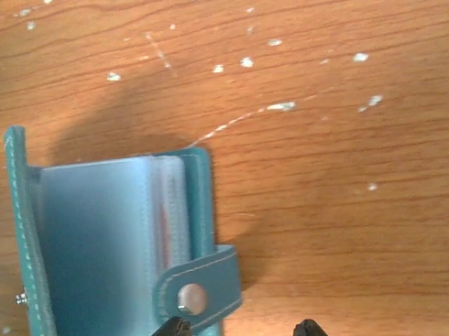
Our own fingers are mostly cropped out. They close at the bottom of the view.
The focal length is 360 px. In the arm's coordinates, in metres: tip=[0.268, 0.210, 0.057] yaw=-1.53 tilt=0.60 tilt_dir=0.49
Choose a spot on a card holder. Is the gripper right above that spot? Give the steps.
Card holder: at (94, 305)
Spot straight below the gripper: (281, 300)
Error right in the picture: about -0.068 m
Error up in the picture: about 0.000 m
Picture right, in the arm's axes = (cos(yaw), sin(yaw)) = (cos(-1.53), sin(-1.53)) = (0.041, -0.999)
Picture up, in the arm's axes = (-sin(yaw), cos(yaw)) = (0.999, 0.041)
Move = error right * picture right + error up * picture up = -0.068 * (0.041, -0.999) + 0.000 * (0.999, 0.041) = (-0.003, 0.068) m
Goal = tip + move = (0.268, 0.210) + (-0.003, 0.068) = (0.265, 0.278) m
Length of the move = sqrt((-0.003)^2 + 0.068^2) = 0.068 m
Lined up (within 0.02 m)? 0.068 >= 0.02, so no
